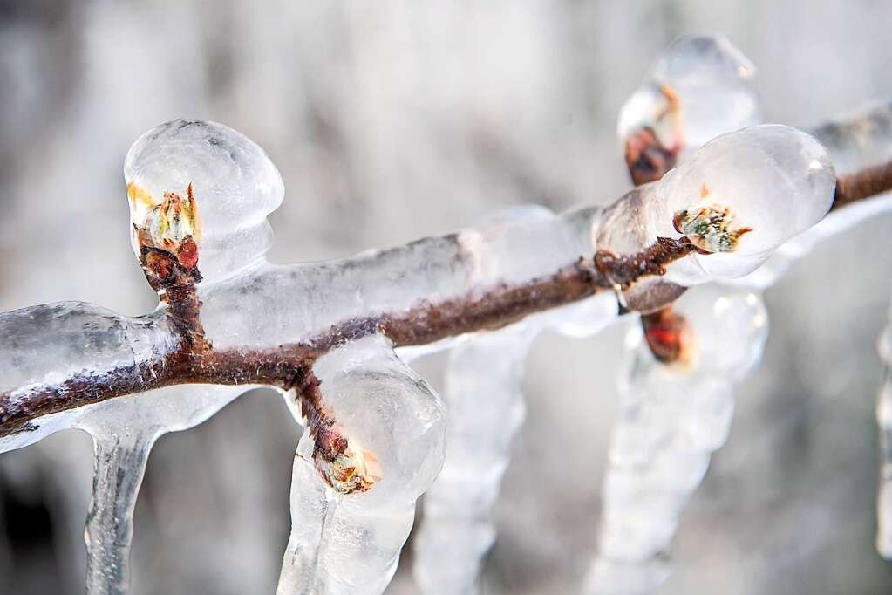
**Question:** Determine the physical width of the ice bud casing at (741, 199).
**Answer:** It's about 1.3 cm across.

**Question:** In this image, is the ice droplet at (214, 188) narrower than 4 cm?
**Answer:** Yes.

